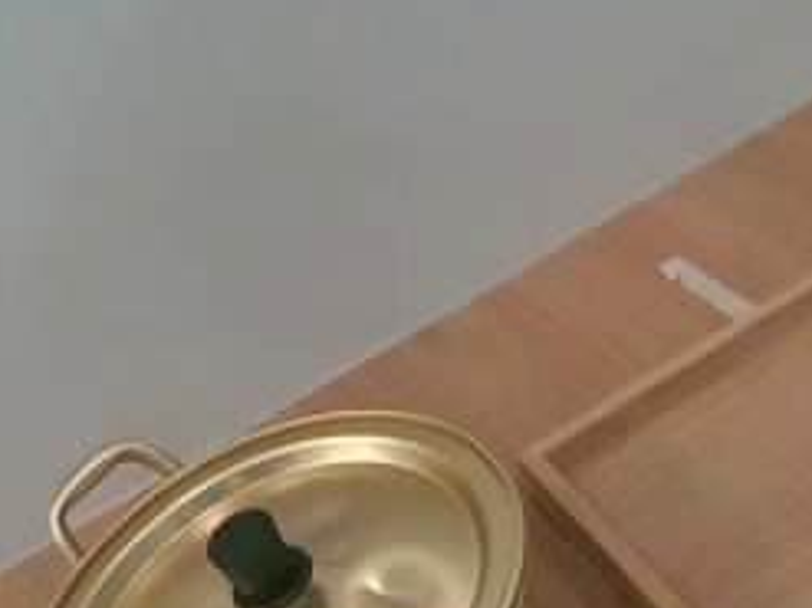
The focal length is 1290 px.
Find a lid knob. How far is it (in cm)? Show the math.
Position in the image: (264, 566)
Endpoints: (234, 514), (286, 605)
Size in the image = sqrt((286 - 234)^2 + (605 - 514)^2) = 105 px
Physical size ≈ 3.3 cm
Distance = focal length * physical size / size in the image = 1290 * 3.3 / 105 = 40.5 cm
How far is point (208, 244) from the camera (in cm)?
56.4
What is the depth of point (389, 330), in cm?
63.1
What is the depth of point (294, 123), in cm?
55.7
